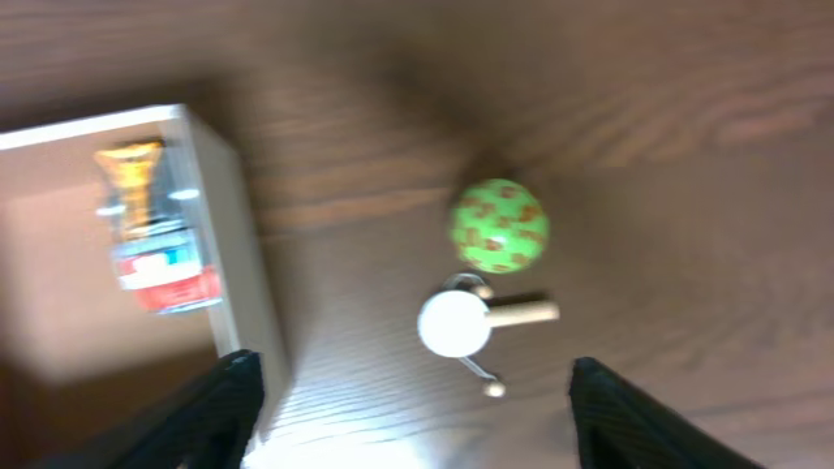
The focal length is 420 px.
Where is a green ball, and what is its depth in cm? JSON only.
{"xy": [499, 224], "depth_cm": 27.3}
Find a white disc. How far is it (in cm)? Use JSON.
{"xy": [454, 323], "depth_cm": 32.6}
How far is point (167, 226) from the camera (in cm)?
24.0
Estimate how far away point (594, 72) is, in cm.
35.5
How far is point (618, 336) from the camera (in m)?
0.343
